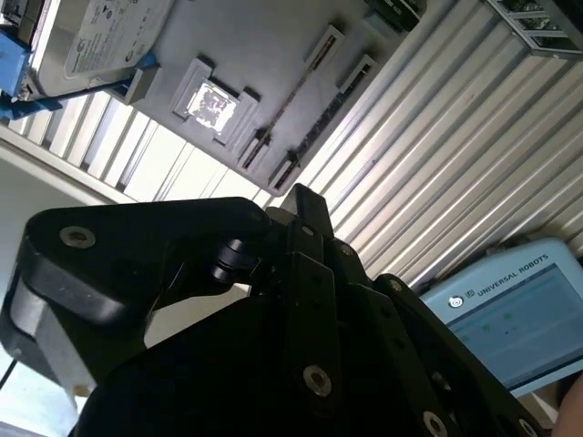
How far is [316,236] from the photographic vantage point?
11.9 cm

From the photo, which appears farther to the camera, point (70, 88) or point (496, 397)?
point (70, 88)

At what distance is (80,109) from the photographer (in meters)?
0.341

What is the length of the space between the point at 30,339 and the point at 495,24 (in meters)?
0.371

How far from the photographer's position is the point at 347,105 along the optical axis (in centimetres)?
32.6

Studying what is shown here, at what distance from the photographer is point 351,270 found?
0.113 metres

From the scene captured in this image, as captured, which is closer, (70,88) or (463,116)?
(70,88)

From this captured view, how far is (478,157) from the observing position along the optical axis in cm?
35.6

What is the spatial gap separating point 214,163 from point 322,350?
31.6cm

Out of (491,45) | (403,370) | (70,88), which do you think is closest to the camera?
(403,370)

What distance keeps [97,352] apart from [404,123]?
33.2 centimetres

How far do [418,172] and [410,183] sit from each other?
1.4 cm

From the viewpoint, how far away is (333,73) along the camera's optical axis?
0.313 m

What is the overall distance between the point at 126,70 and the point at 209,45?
71 millimetres

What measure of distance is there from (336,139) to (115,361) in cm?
31.4

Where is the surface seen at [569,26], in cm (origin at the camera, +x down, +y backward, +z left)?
(-9.9, -18.5, -14.5)

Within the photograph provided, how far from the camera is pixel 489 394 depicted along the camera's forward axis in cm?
8.2

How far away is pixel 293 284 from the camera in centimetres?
8.5

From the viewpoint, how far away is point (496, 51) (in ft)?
1.018

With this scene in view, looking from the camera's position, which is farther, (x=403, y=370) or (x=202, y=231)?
(x=202, y=231)

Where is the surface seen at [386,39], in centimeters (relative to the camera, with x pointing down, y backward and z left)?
(-15.0, -30.0, -8.0)

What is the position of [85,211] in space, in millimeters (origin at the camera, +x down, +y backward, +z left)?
(-1, -82, 47)

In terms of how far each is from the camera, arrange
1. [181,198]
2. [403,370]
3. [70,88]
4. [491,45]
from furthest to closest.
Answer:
1. [181,198]
2. [491,45]
3. [70,88]
4. [403,370]
